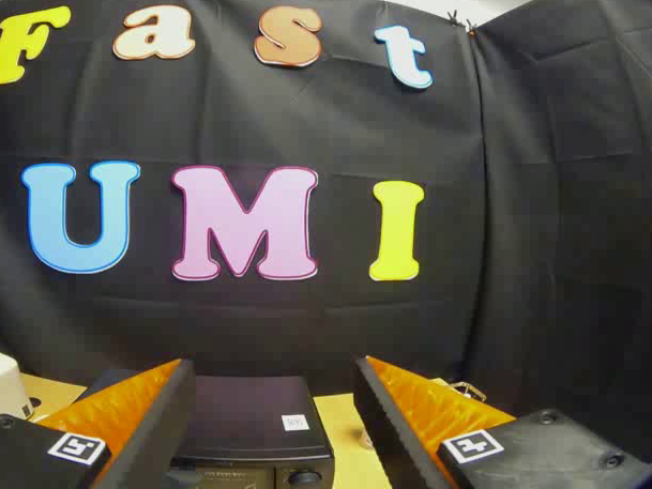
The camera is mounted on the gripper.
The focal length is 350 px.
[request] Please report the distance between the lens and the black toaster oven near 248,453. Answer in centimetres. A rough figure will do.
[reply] 31 cm.
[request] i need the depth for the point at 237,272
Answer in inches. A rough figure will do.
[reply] 33 in.
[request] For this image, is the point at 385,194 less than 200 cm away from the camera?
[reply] Yes.
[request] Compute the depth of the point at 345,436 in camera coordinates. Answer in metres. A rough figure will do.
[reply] 0.60 m.
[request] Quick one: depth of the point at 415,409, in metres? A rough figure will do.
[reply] 0.10 m.
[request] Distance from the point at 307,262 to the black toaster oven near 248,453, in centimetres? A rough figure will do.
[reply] 62 cm.
